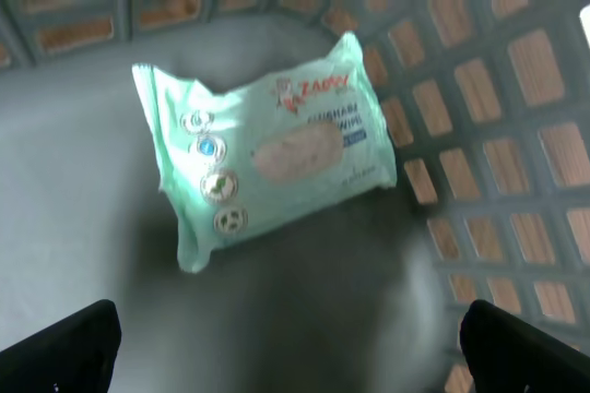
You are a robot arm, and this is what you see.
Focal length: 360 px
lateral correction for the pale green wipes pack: Left 0.4 centimeters.
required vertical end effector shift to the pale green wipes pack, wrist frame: Up 2.6 centimeters.
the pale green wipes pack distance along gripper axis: 7.0 centimeters.
